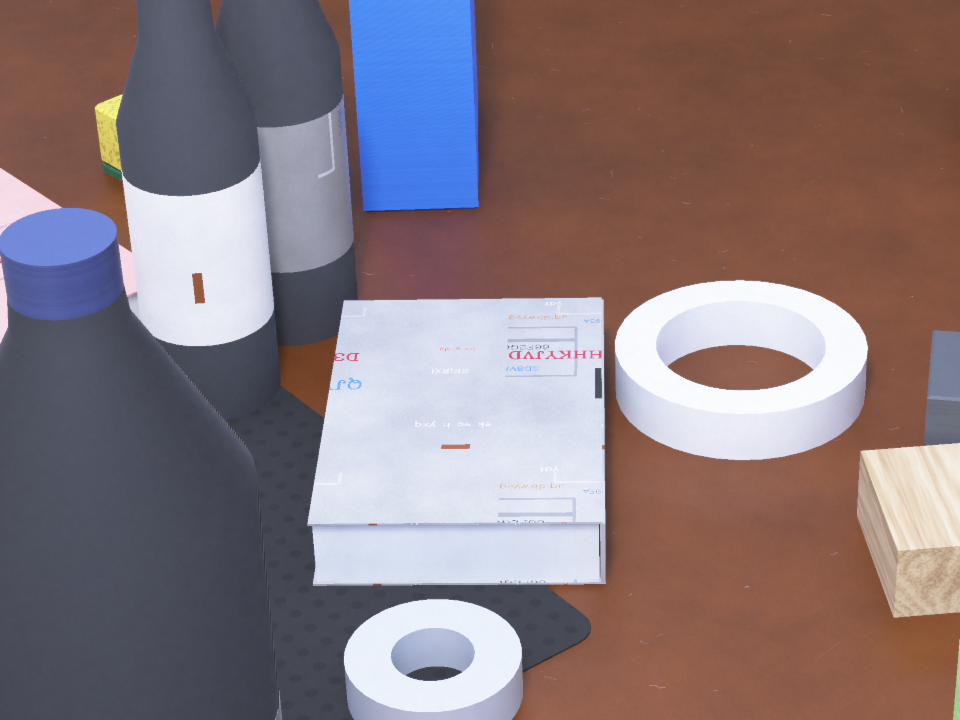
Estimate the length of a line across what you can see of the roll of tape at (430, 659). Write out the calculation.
True size: about 6.7 cm
Opposite edges: (344, 659), (521, 659)
Size in pixels = 521 - 344 = 177 px
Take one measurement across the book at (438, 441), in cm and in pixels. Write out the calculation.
True size: about 11.9 cm
Opposite edges: (321, 442), (604, 440)
Size in pixels = sqrt((604 - 321)^2 + (442 - 440)^2) = 283 px
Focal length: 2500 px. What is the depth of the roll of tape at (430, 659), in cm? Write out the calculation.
Distance = focal length * true size / size in pixels = 2500 * 6.7 / 177 = 94.6 cm
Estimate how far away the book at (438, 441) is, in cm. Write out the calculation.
Distance = focal length * true size / size in pixels = 2500 * 11.9 / 283 = 105.1 cm
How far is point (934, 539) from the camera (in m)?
0.978
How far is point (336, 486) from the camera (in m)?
1.024
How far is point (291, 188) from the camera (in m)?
1.134
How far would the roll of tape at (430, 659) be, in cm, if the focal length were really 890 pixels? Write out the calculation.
Distance = focal length * true size / size in pixels = 890 * 6.7 / 177 = 33.7 cm
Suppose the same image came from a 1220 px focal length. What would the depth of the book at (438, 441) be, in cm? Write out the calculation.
Distance = focal length * true size / size in pixels = 1220 * 11.9 / 283 = 51.3 cm
